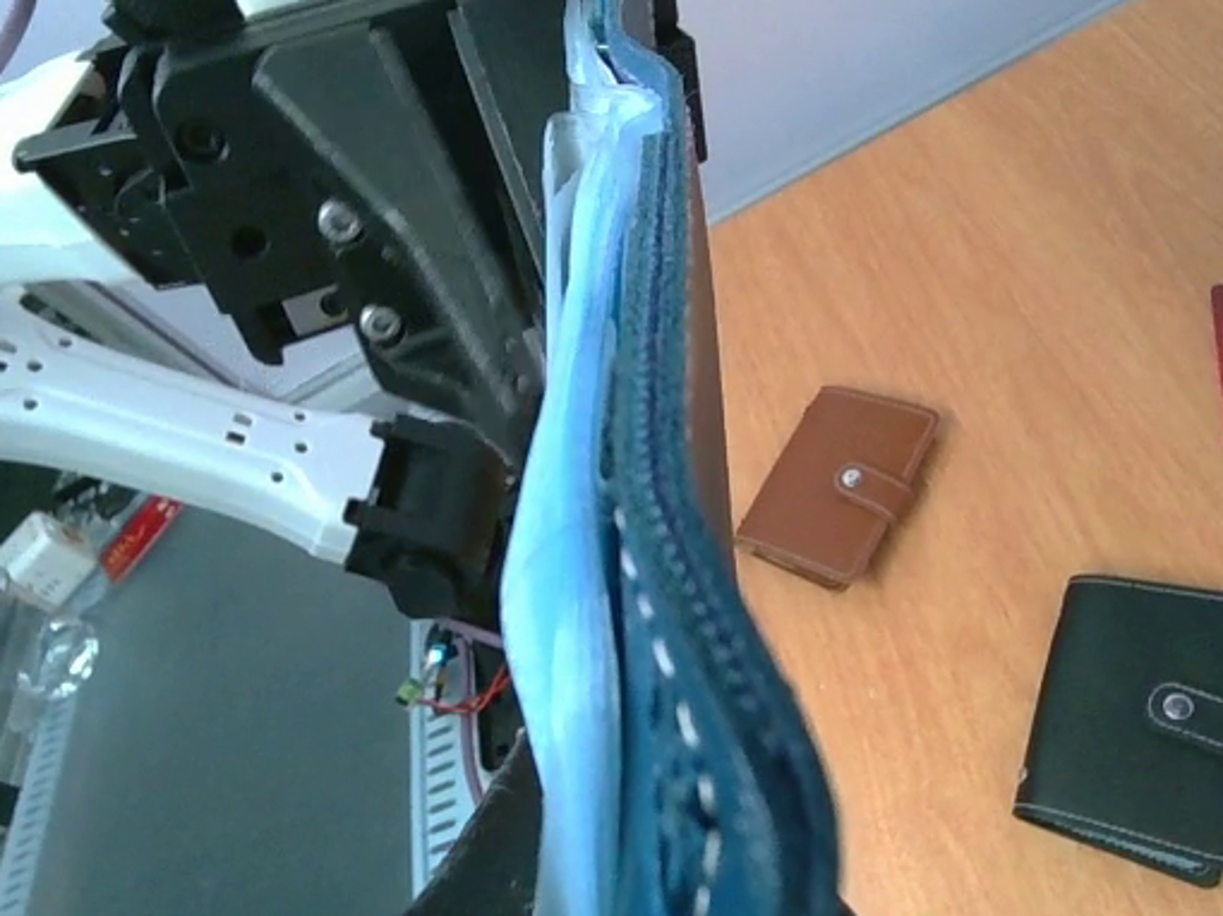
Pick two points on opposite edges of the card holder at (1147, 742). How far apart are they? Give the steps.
Actual size: about 10.7 cm
Edges: (1124, 853), (1182, 589)
Apparent size = sqrt((1182 - 1124)^2 + (853 - 589)^2) = 270 px
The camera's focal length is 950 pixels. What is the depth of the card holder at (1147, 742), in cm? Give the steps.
Depth = focal length * actual size / apparent size = 950 * 10.7 / 270 = 37.6 cm
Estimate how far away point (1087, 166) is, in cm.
54.6
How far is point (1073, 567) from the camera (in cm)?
42.7
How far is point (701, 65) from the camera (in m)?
0.67
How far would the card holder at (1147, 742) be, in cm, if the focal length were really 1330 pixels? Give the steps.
Depth = focal length * actual size / apparent size = 1330 * 10.7 / 270 = 52.7 cm
